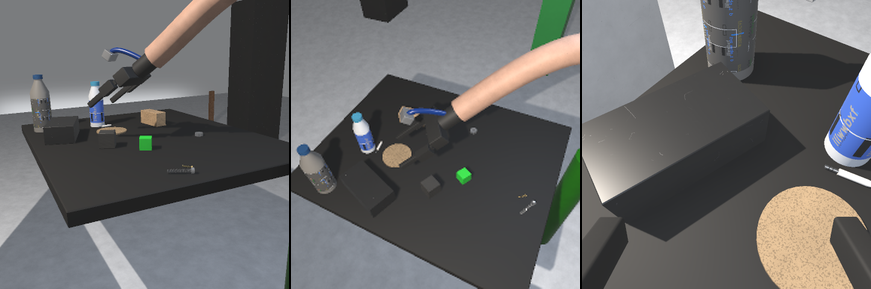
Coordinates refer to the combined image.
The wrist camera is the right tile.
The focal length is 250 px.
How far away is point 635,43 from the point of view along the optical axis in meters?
0.583

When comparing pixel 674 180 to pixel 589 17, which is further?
pixel 589 17

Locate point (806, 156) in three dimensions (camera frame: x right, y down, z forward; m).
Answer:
(0.083, 0.012, 0.255)

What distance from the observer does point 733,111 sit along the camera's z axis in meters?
0.226

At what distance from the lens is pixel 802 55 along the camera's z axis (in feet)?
1.126

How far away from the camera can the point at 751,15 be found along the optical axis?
0.839ft

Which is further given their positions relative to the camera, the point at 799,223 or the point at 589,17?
the point at 589,17

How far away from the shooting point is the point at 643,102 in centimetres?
23.5

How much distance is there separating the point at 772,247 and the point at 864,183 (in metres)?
0.108

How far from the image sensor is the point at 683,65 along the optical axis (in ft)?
1.109

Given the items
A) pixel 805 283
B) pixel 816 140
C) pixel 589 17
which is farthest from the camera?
pixel 589 17

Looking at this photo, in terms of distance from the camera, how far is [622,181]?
19.2 cm

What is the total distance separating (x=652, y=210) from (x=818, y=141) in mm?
181

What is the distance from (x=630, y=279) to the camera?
20.0cm

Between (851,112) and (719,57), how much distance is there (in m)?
0.162

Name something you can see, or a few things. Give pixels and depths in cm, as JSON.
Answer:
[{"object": "coaster", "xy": [802, 239], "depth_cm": 20.7}, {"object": "plug", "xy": [851, 177], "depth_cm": 23.4}]

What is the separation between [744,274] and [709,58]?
0.237 metres

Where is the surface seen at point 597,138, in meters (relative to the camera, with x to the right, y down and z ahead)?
(-0.107, -0.005, 0.214)
